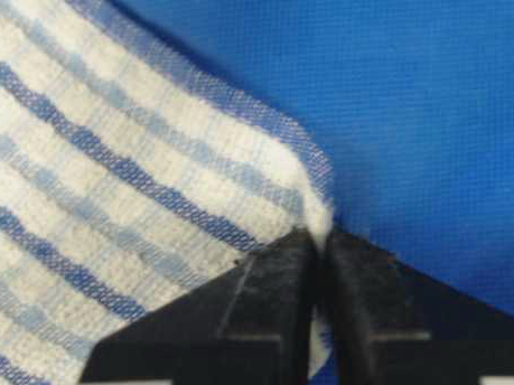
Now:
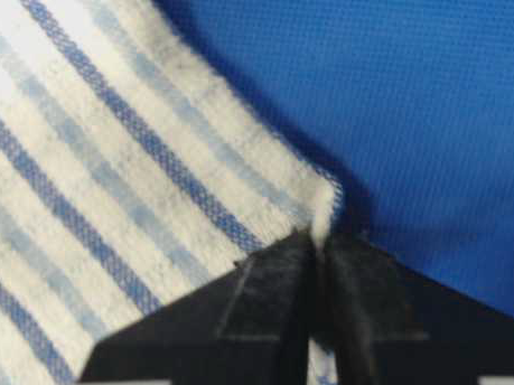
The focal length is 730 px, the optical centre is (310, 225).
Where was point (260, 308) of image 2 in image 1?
on the gripper
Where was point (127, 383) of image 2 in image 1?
on the gripper
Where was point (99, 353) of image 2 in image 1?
on the gripper
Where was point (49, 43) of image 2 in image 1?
out of view
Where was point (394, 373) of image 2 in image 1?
on the gripper
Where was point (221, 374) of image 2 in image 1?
on the gripper
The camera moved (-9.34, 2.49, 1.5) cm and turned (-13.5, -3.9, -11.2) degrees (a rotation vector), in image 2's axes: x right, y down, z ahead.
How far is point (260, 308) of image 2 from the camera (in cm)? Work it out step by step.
Match in image 1: it moves with the camera, so can't triangulate
Depth by eye ~ 10.1 cm
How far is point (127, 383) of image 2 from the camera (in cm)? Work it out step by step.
Match in image 1: it moves with the camera, so can't triangulate
Depth by eye ~ 7.8 cm
